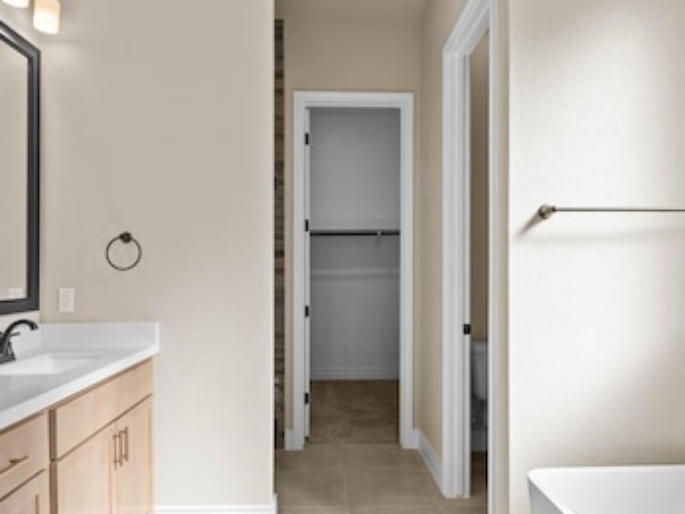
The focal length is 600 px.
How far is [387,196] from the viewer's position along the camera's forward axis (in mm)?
5751

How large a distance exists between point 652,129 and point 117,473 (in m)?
2.23

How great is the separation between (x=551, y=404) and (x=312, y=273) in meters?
3.93

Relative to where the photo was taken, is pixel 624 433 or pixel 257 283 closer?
pixel 624 433

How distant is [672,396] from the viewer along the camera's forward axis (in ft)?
6.82

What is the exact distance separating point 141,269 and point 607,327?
1.89m

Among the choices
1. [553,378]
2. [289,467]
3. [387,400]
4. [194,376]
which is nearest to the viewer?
[553,378]

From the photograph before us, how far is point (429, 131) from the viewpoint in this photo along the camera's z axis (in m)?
3.72

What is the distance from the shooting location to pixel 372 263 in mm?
5894

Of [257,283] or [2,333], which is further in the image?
[257,283]

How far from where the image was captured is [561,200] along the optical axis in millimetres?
2052

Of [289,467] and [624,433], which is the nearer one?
[624,433]

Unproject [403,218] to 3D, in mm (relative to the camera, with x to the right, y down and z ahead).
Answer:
(399, -252, 3955)

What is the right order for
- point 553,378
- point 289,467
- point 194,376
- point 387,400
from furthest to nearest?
1. point 387,400
2. point 289,467
3. point 194,376
4. point 553,378

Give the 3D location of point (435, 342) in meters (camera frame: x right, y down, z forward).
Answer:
(0.53, 0.49, 3.47)

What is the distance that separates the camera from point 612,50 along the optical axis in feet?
6.78

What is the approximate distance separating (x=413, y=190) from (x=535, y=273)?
1.95 m

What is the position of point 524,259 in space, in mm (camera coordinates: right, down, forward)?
(612, 10, 2041)

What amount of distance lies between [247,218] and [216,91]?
580mm

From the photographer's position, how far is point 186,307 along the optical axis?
2.66 meters

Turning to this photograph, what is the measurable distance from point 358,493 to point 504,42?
2284mm

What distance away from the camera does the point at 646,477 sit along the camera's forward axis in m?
1.88

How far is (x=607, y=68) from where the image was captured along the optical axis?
2.06 m
